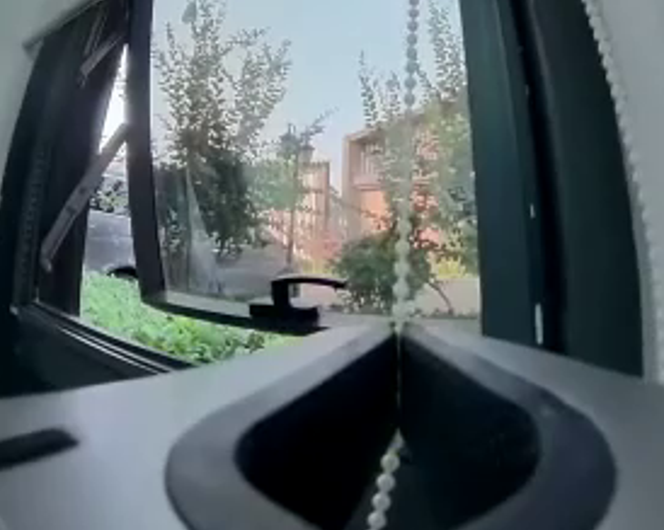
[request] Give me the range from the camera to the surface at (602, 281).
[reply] About 147mm from the camera.
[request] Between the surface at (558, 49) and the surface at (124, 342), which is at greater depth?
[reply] The surface at (124, 342) is farther.
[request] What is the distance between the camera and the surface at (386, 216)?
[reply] It's 470mm away.
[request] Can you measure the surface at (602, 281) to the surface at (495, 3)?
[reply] Somewhere around 199mm.
